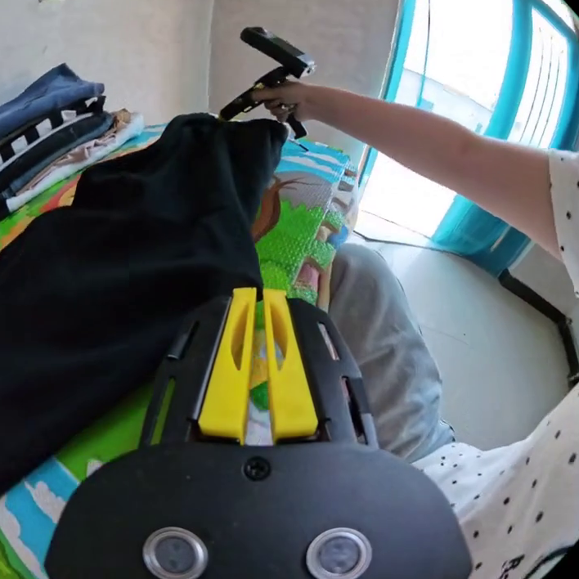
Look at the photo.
Operator: I want to know how far point (403, 179) is from the camera. Give it in inches. Answer in a sentence.
Robot: I'd say 48.2 in.
Operator: What's the camera depth reading for point (404, 177) (inches)? Tell me briefly.
Robot: About 47.7 in.
Operator: Order point (432, 343) and point (226, 414) by distance to the camera: which is closest? Answer in a sentence.
Robot: It looks like point (226, 414) is nearer.
Operator: For this image, determine the depth of point (307, 193). Give it in inches. Tell me briefly.
Robot: Around 12.2 in.
Operator: Report the depth value at point (328, 159). Give it in inches. Tell me briefly.
Robot: Maybe 16.3 in.
